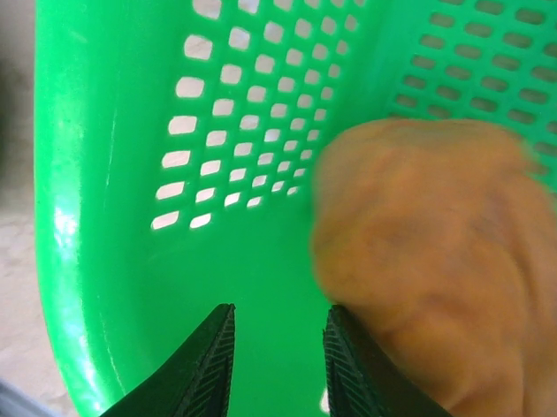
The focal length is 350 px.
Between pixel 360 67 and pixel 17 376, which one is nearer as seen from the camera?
pixel 360 67

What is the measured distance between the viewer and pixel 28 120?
19.2cm

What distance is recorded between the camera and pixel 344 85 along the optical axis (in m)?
0.146

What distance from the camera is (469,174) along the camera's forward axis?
12.3 centimetres

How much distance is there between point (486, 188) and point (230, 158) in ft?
0.302

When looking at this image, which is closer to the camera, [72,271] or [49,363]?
[72,271]

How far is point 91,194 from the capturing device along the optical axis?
7.5 cm

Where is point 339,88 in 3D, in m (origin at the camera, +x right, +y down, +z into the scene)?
(0.025, -0.050, 0.145)

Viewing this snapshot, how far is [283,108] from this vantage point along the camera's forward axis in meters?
0.130

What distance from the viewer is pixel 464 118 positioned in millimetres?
144

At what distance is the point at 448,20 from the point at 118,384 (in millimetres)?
168

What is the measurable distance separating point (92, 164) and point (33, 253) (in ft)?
0.649

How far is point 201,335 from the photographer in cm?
7.6

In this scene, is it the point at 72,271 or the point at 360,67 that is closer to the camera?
the point at 72,271

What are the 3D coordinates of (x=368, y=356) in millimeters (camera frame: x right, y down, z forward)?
(18, 30, 71)

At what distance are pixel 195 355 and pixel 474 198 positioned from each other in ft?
0.344

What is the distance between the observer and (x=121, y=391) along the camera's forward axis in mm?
91

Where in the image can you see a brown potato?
[439,269]
